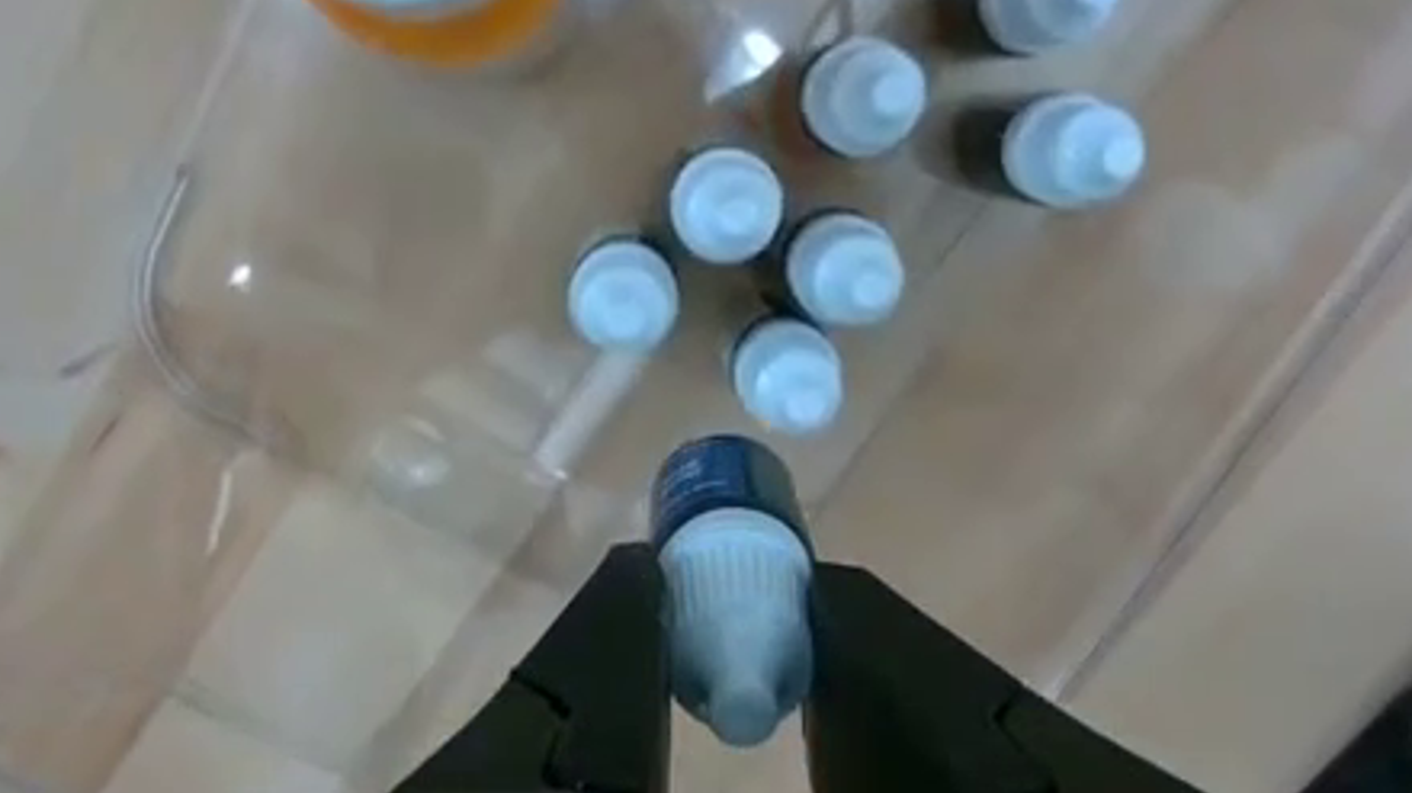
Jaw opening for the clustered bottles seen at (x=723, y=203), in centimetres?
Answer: 1.8cm, roughly.
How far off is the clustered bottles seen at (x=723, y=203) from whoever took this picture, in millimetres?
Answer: The clustered bottles seen at (x=723, y=203) sits about 160mm away.
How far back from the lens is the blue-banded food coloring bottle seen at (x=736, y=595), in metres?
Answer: About 0.097m.
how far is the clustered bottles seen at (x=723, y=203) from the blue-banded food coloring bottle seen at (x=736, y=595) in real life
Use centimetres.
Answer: Somewhere around 8.0cm.
